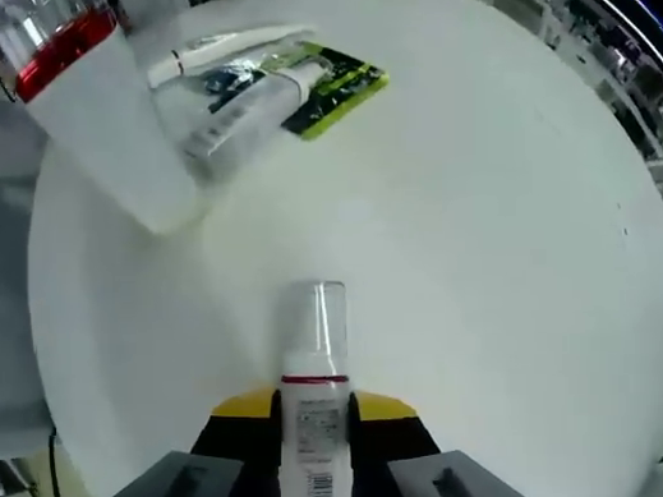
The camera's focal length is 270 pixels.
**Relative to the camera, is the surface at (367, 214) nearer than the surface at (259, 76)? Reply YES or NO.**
YES.

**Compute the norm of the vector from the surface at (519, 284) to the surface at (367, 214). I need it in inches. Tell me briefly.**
The distance is about 4.4 inches.

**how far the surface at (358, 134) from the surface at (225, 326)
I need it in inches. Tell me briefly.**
Approximately 5.9 inches.

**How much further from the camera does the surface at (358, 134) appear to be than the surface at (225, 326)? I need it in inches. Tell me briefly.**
It's 2.0 inches farther away.

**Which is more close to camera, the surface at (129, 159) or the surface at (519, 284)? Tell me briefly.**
Should be the surface at (129, 159).

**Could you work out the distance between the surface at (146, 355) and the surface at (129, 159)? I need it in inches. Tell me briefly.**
It's about 4.2 inches.

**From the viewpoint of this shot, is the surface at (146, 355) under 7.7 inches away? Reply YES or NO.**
YES.

